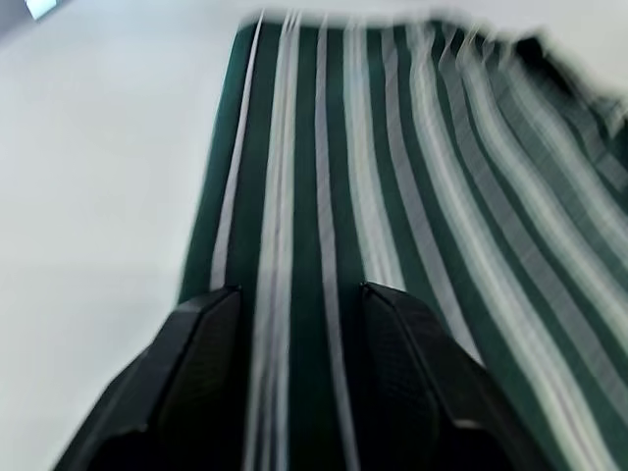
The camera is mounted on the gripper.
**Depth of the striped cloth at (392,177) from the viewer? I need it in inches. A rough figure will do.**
Approximately 5 in.

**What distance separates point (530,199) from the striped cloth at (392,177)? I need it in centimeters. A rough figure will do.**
Straight line: 6 cm.

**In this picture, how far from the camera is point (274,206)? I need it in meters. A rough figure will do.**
Somewhere near 0.11 m.

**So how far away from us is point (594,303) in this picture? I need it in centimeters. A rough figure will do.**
It's about 11 cm away.

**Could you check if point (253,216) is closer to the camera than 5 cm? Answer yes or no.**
no

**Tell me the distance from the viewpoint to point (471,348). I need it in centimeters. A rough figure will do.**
The camera is 10 cm from point (471,348).

